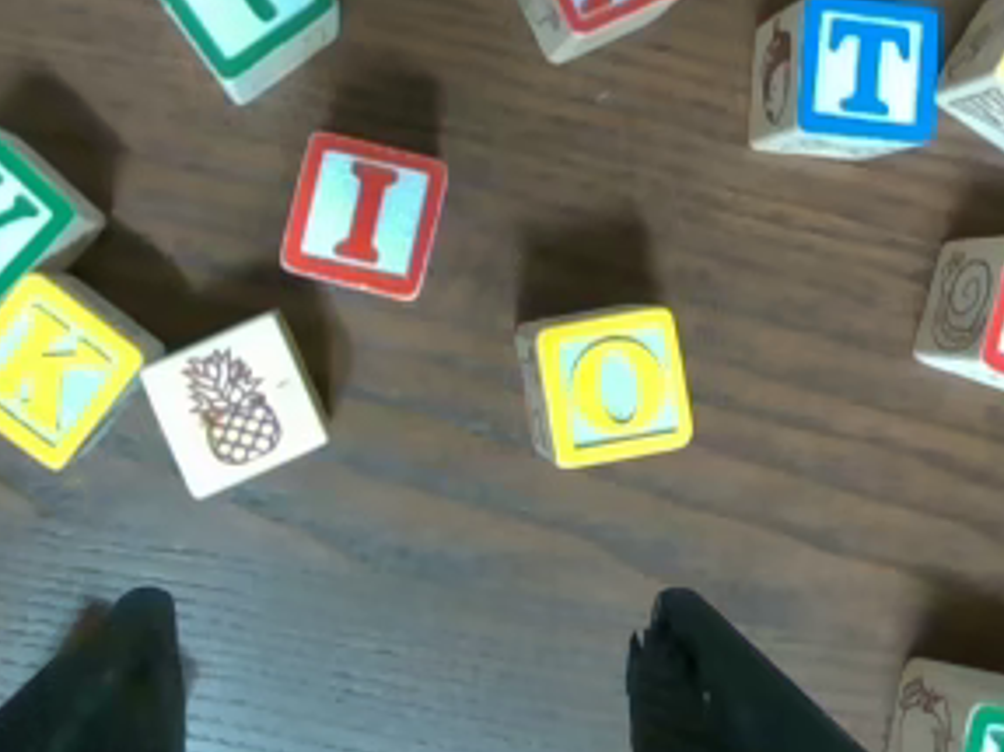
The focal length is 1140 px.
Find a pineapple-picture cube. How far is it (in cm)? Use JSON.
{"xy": [236, 400], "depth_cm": 23.3}
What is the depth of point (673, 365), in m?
0.239
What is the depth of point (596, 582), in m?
0.266
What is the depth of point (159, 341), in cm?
26.1
